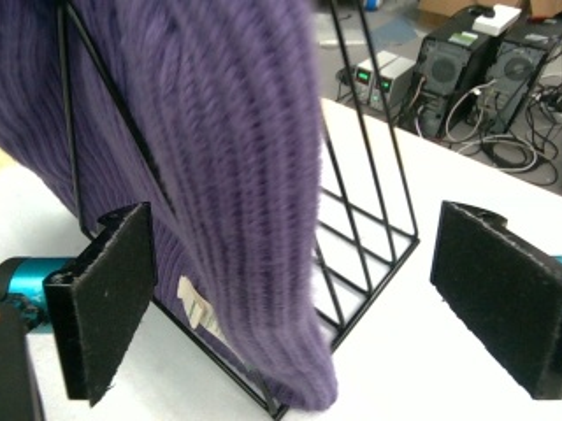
Give me the range from the camera to the spot at pixel column 262, row 342.

136 millimetres

Give me the range from the camera to the spot at pixel column 202, row 362.

214 millimetres

Give me the range from the camera to the spot at pixel column 427, row 109.

1445 millimetres

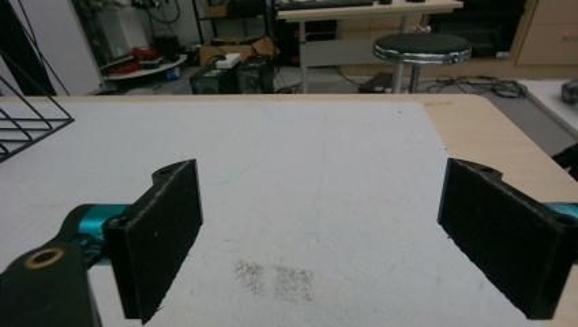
Give me the range from the camera to the spot at pixel column 145, row 33.

3033 millimetres

Give me the range from the camera to the spot at pixel column 439, row 153.

292 millimetres

Give me the range from the camera to the spot at pixel column 488, row 211.

79 millimetres

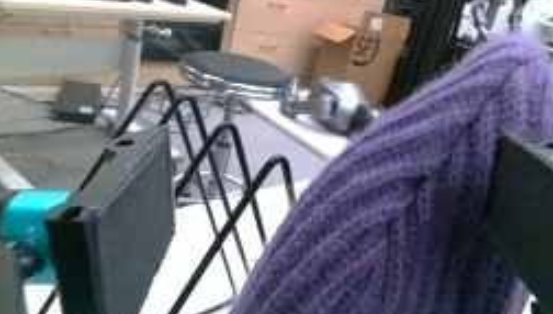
Give me the range from the camera to the spot at pixel column 503, row 14.

3533 millimetres

Give me the range from the camera to the spot at pixel column 380, row 31.

3106 millimetres

Give me the range from the camera to the spot at pixel column 257, row 75.

1281 millimetres

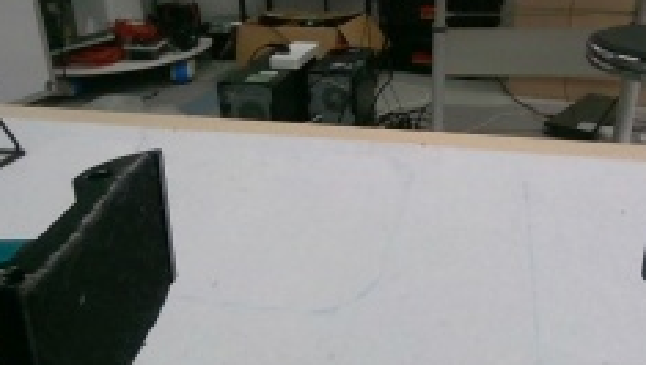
Give me the range from the camera to the spot at pixel column 531, row 111.

2401 millimetres

Give me the range from the camera to the spot at pixel column 237, row 138.

462 millimetres

Give me the range from the camera to the spot at pixel column 287, row 226.

337 millimetres

